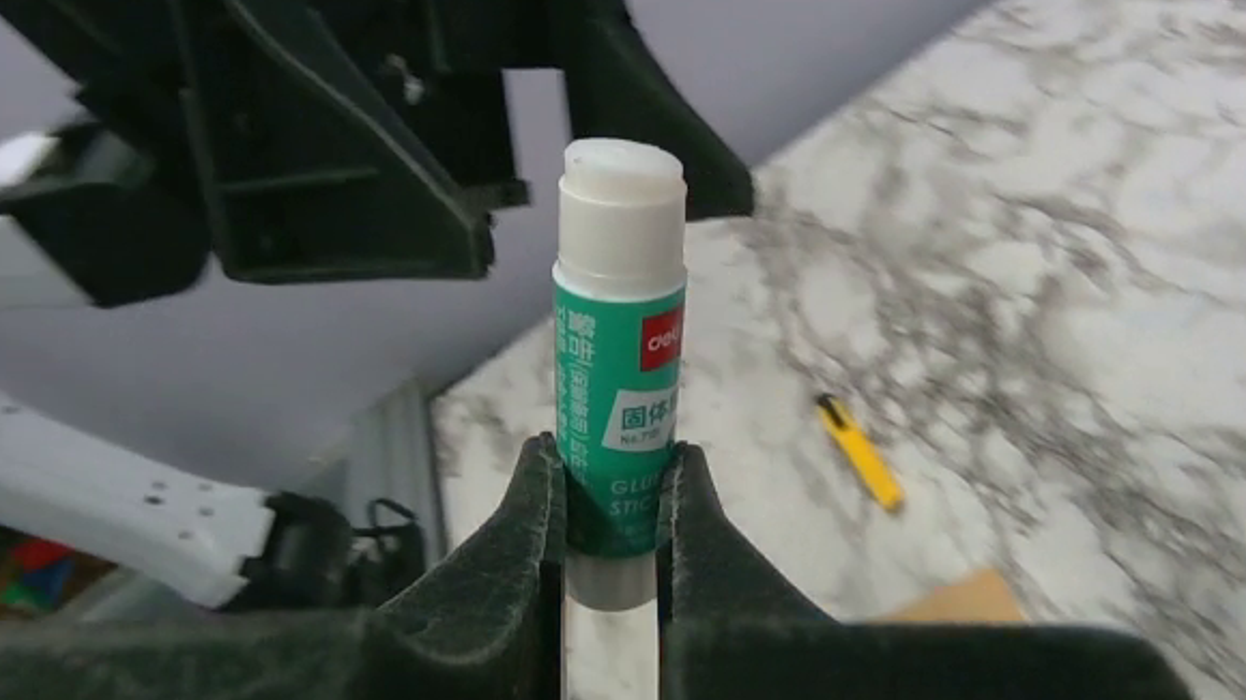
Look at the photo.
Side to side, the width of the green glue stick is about 0.02 m.
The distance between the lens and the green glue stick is 0.11 m.
